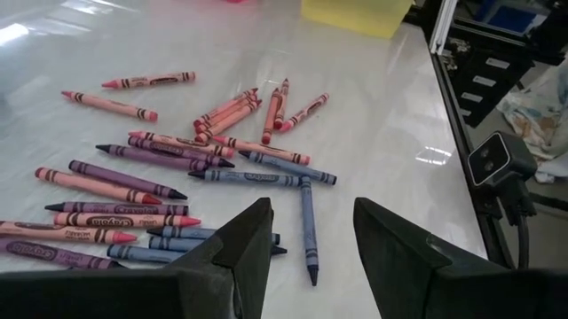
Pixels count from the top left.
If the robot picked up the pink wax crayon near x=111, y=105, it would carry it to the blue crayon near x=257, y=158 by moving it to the right in the frame.
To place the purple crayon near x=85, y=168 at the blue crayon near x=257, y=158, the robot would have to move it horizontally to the right in the image.
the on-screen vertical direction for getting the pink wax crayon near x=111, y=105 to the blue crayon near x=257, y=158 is down
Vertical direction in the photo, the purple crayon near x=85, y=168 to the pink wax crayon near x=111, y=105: up.
